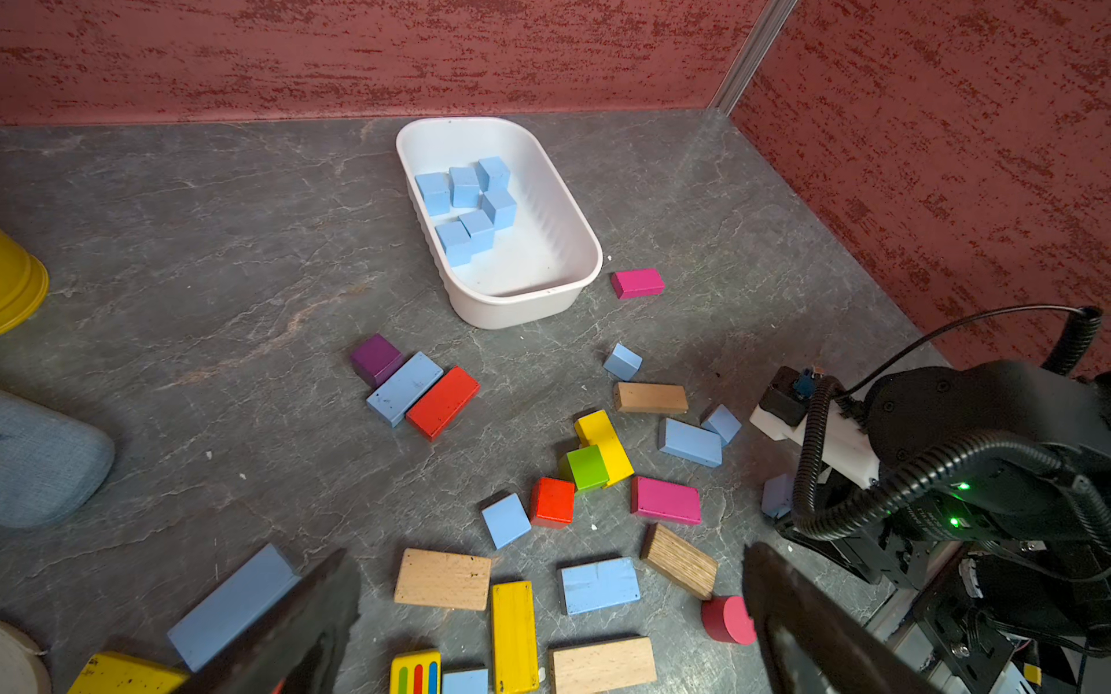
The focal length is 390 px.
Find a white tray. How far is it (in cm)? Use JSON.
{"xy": [522, 280], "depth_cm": 44.1}
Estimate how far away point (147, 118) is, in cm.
42.3
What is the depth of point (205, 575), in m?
0.253
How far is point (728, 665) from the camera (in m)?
0.306
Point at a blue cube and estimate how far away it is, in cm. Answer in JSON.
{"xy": [499, 206], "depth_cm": 44.6}
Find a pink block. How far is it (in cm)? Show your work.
Location: (661, 499)
Endpoints: (631, 495), (700, 507)
Size in pixels = √((700 - 631)² + (507 - 495)²) = 70 px
Physical size ≈ 6.4 cm
Depth = focal length · physical size / size in pixels = 390 · 6.4 / 70 = 35.7 cm
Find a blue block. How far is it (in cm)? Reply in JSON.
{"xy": [256, 586], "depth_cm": 24.5}
